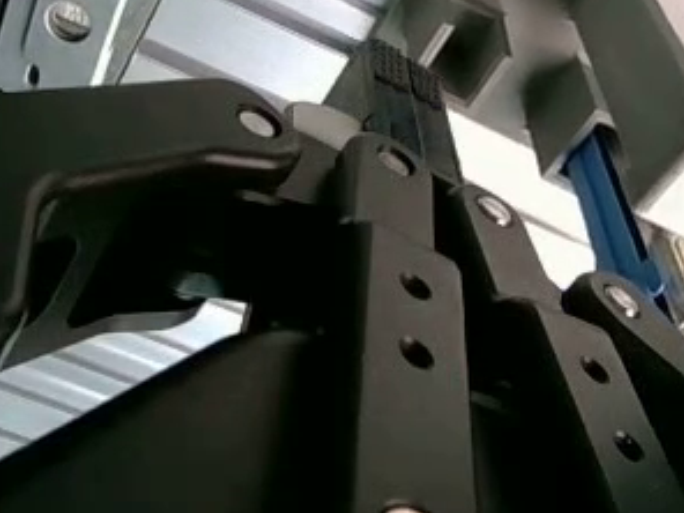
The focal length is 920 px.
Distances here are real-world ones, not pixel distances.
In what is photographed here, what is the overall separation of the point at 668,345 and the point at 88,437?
7.5 cm

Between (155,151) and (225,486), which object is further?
(155,151)

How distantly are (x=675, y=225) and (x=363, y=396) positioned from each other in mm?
197

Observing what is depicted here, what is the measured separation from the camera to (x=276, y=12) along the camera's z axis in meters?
0.369

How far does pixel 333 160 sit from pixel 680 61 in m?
0.189

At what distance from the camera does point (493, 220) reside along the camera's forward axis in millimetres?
127

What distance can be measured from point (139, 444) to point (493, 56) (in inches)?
11.33

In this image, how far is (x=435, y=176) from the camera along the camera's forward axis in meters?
0.133

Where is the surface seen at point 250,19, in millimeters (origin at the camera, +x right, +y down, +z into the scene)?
(-38, -98, 371)

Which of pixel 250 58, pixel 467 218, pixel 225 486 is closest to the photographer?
pixel 225 486

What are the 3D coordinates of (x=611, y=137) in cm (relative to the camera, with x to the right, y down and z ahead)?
(10.4, -4.6, 35.0)

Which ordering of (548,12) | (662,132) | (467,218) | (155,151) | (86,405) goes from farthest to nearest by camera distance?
1. (86,405)
2. (548,12)
3. (662,132)
4. (467,218)
5. (155,151)

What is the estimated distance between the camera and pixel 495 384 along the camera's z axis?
104 millimetres

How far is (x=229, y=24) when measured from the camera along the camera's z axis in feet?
1.222

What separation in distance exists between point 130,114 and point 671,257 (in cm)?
23.3

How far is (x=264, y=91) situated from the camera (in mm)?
393

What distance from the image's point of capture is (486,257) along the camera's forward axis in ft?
0.382

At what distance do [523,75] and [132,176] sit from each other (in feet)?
1.007

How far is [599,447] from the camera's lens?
3.32 inches

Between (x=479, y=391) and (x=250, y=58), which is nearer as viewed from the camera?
(x=479, y=391)

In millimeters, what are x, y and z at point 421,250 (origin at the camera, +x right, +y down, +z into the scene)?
(9, -1, 103)

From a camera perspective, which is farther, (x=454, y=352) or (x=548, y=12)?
(x=548, y=12)

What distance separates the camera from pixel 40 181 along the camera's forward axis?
85mm
